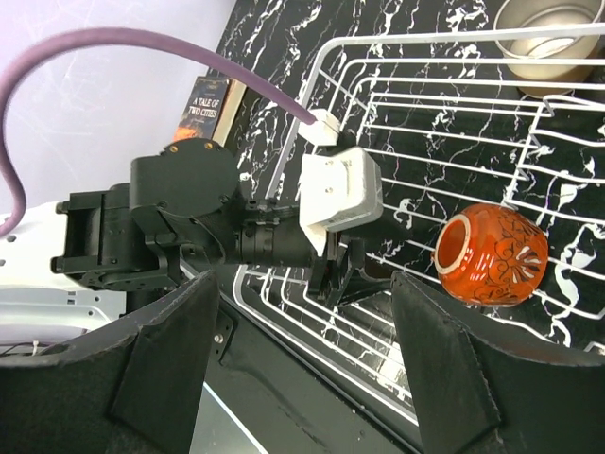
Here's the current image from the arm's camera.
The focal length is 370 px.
The distance between the lens and the point at 587,29 is 28.1 centimeters.
The distance between the lens and the point at 455,74 is 42.7 centimeters.
The distance between the lens and the point at 170,244 is 27.2 centimeters.
The distance between the lens and the point at 313,182 is 22.9 centimeters.
The distance between the lens and the point at 573,90 is 34.8 centimeters.
The distance between the lens and the point at 168,349 is 9.7 centimeters.
